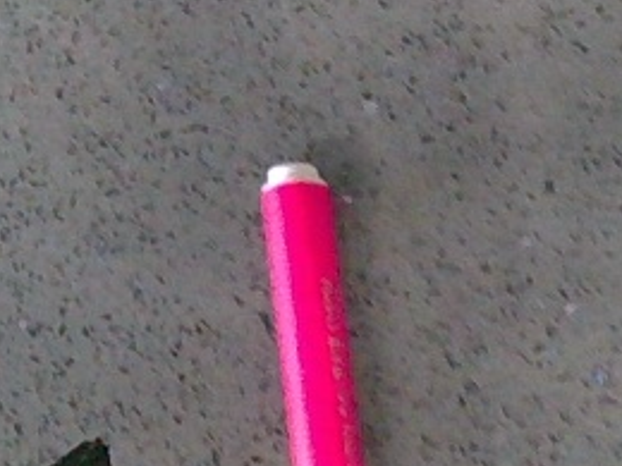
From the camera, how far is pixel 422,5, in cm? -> 23.2
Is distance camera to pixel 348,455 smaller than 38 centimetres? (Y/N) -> Y.
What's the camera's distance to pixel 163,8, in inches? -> 9.9
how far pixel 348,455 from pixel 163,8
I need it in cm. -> 12.4
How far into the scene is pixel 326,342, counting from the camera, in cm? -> 21.0
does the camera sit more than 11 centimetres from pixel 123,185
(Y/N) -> Y.
